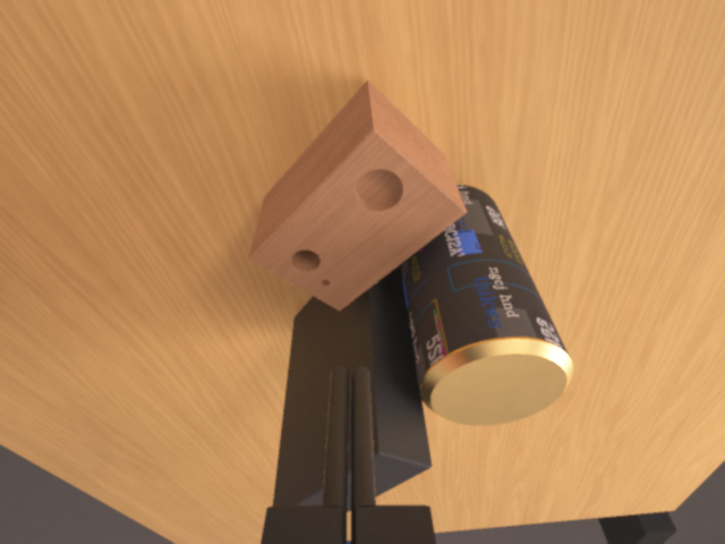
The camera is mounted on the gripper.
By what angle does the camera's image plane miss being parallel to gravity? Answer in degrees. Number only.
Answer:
47
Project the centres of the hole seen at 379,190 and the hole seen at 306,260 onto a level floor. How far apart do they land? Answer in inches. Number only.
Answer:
2.1
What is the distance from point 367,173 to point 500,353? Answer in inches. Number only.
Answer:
3.7
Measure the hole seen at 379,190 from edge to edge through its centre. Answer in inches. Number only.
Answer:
0.8
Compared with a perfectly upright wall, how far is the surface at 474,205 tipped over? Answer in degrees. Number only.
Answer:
0
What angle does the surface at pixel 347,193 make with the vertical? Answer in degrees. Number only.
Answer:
90
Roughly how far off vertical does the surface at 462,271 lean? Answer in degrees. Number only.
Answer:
0
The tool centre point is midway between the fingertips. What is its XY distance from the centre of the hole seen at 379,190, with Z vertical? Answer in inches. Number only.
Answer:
0.8
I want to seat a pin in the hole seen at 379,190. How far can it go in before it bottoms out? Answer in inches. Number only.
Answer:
0.2
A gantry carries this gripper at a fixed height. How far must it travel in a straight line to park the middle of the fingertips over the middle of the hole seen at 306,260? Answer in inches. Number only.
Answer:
1.3
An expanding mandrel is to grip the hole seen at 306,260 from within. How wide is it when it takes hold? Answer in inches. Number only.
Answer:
0.6
